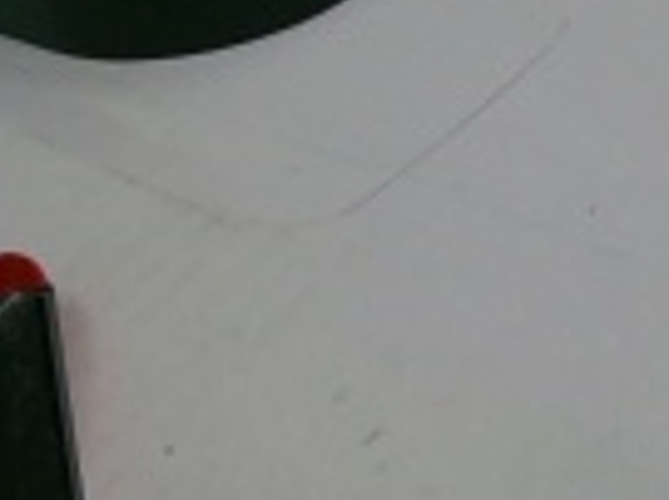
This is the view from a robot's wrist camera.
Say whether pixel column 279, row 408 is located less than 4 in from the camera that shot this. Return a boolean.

False

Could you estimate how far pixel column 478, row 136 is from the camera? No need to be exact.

About 12 in

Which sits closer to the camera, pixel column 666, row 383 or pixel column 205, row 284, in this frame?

Pixel column 666, row 383

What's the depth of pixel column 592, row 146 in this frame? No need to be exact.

About 11 in

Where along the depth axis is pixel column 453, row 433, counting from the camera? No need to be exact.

About 9 in

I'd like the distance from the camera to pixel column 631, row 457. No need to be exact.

About 8 in

